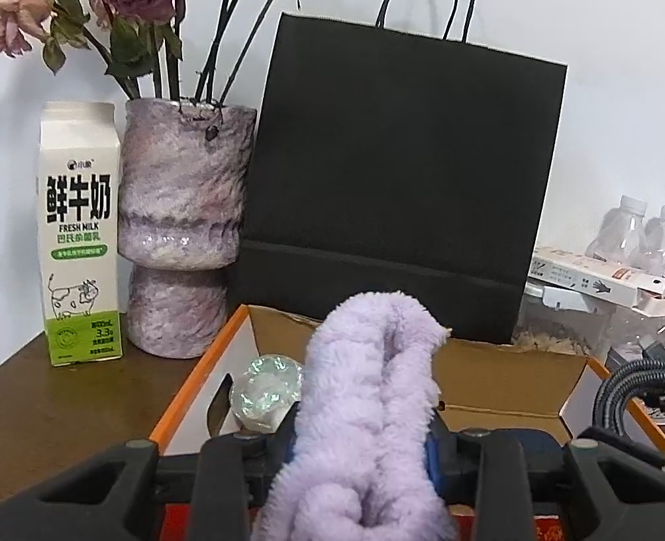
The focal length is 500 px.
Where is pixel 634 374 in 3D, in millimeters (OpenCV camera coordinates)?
(122, 42, 170)

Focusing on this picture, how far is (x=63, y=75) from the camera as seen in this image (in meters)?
0.50

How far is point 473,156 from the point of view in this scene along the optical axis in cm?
39.4

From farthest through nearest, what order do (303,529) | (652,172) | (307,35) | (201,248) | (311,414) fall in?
(652,172) → (201,248) → (307,35) → (311,414) → (303,529)

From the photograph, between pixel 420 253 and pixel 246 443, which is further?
pixel 420 253

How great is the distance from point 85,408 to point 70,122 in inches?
9.43

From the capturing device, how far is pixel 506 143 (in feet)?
1.27

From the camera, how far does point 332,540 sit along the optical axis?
8.4 centimetres

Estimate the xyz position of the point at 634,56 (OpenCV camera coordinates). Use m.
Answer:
(0.347, -0.256, 0.460)

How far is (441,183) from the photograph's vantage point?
15.88 inches

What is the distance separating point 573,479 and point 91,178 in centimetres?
40.6

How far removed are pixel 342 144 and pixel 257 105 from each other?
0.15 m

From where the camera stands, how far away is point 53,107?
1.213ft

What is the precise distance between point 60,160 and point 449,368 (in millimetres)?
381

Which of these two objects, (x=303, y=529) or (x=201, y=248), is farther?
(x=201, y=248)

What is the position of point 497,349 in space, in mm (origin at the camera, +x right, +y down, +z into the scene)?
(147, 70, 419)

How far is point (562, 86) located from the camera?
36.5 centimetres

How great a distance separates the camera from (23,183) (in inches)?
20.98

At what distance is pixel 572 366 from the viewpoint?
419 millimetres

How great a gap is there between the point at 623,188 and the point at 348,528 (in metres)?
0.56

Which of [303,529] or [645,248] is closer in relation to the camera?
[303,529]

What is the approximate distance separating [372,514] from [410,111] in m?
0.35

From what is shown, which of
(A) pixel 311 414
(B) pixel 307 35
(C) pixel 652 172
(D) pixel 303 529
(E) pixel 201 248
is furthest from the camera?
(C) pixel 652 172
